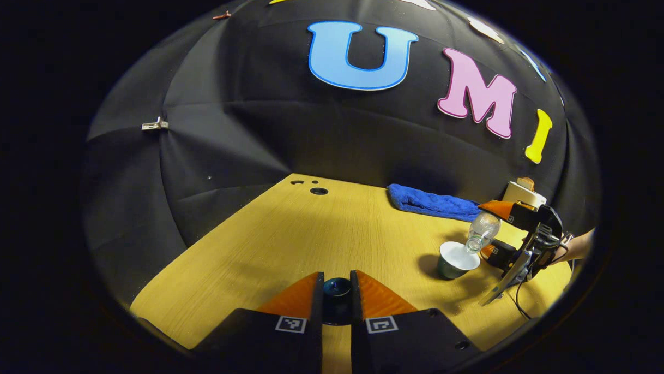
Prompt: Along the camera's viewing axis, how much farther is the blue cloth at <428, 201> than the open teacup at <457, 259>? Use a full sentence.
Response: The additional distance from the camera to the blue cloth at <428, 201>, beyond the open teacup at <457, 259>, is 29.7 cm.

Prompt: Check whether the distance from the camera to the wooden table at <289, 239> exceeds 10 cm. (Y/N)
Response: Y.

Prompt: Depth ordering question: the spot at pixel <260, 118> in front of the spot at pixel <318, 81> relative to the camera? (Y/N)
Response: N.

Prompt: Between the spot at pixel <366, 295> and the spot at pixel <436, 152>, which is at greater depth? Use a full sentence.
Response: Of the spot at pixel <366, 295> and the spot at pixel <436, 152>, the camera is farther from the spot at pixel <436, 152>.

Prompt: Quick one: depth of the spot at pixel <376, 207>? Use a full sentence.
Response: From where the picture was taken, the spot at pixel <376, 207> is about 46.5 cm away.

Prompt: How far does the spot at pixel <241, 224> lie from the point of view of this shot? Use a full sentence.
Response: Measured from the camera, the spot at pixel <241, 224> is 30.2 cm away.

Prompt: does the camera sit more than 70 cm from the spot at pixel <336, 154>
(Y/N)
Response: N.

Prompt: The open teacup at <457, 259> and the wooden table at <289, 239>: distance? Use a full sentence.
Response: The wooden table at <289, 239> lies at a distance from the open teacup at <457, 259> of about 28.8 cm.

